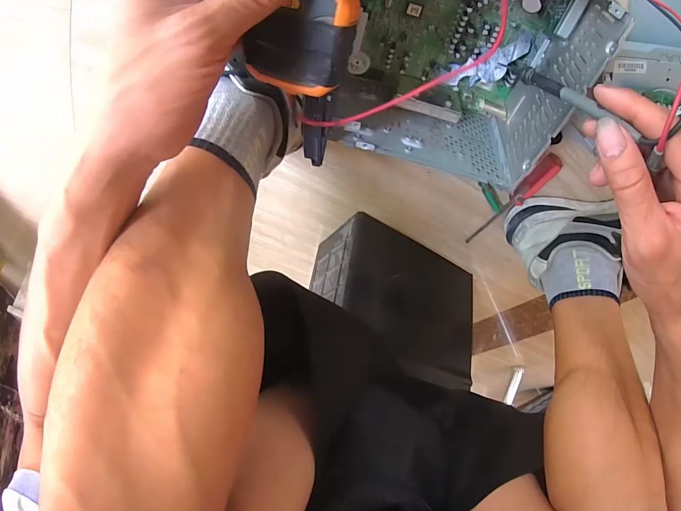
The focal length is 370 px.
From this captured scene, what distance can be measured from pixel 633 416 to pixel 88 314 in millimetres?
363

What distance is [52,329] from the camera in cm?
17.1

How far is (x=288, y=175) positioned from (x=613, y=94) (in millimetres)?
381

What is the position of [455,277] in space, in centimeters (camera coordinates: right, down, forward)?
(17.7, 3.2, 55.4)

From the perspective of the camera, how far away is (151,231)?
0.176 m

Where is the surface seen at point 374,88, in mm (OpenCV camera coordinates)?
(30, -149, 306)

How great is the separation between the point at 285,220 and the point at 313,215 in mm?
41

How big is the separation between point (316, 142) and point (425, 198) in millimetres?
231

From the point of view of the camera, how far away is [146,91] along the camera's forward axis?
0.392 ft

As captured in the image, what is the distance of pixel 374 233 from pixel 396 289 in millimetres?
80

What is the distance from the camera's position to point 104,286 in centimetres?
14.9

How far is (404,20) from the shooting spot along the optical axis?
257 millimetres

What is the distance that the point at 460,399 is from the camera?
39.0 centimetres

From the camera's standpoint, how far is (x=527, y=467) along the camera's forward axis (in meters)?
0.292

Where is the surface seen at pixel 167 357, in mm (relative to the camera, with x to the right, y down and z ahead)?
(-74, 43, 144)

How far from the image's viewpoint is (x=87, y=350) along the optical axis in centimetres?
12.6

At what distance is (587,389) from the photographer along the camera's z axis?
230mm

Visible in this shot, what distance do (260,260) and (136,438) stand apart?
549 mm
